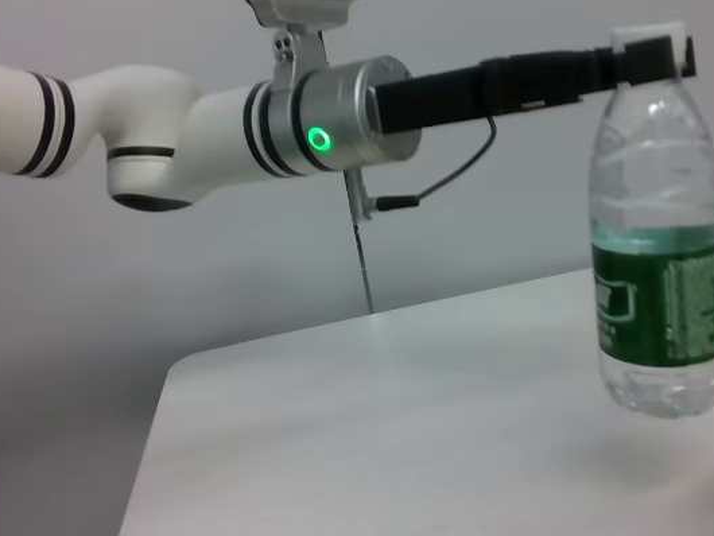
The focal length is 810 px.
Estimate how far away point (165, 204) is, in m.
0.500
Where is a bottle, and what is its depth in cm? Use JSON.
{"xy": [655, 186], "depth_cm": 36.5}
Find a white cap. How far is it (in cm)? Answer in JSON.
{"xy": [636, 34], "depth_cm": 36.2}
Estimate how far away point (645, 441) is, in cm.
51.2
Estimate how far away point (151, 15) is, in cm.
70.9
